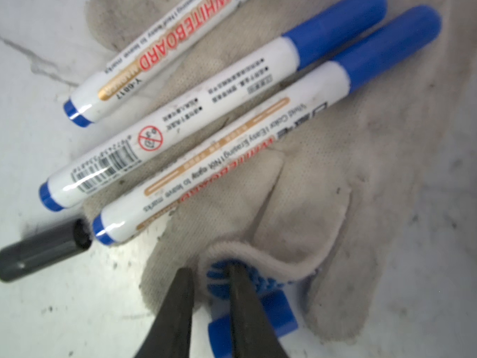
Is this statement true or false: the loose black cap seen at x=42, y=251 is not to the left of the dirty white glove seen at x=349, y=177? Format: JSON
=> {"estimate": "false"}
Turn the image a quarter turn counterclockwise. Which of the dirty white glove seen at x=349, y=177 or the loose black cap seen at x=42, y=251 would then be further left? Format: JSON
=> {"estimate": "the dirty white glove"}
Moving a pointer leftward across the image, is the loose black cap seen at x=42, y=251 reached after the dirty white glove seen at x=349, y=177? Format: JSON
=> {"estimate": "yes"}
